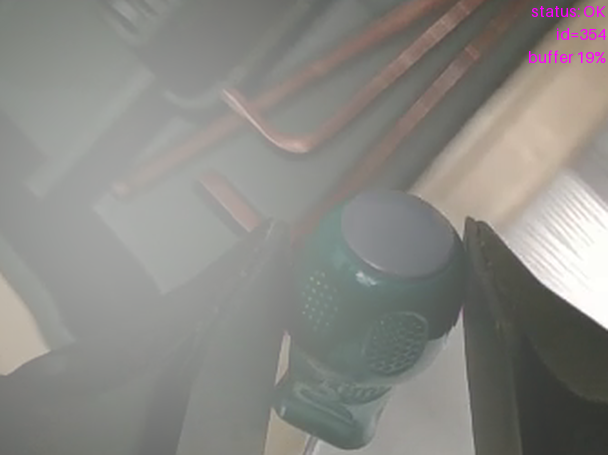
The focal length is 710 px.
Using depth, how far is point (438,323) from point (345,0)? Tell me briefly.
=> From point (438,323) to point (345,0) it is 5.9 inches.
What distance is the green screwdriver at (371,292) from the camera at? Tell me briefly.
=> The z-distance from the camera to the green screwdriver at (371,292) is 4.9 inches.
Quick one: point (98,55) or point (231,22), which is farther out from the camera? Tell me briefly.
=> Of point (231,22) and point (98,55), the camera is farther from point (98,55).
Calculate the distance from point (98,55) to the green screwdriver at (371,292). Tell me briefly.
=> The 3D distance between point (98,55) and the green screwdriver at (371,292) comes to 7.6 inches.
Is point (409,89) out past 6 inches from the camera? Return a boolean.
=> true
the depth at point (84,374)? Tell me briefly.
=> Point (84,374) is at a depth of 3.0 inches.
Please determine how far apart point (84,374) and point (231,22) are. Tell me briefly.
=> The distance from point (84,374) to point (231,22) is 6.8 inches.
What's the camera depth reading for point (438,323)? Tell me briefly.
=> The distance from the camera to point (438,323) is 5.1 inches.
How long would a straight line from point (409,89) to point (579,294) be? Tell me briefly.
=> A string stretched from point (409,89) to point (579,294) would measure 6.5 inches.
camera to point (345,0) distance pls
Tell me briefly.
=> In this image, the depth of point (345,0) is roughly 9.6 inches.
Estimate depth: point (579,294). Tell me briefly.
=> Seen from the camera, point (579,294) lies at a depth of 13.4 inches.
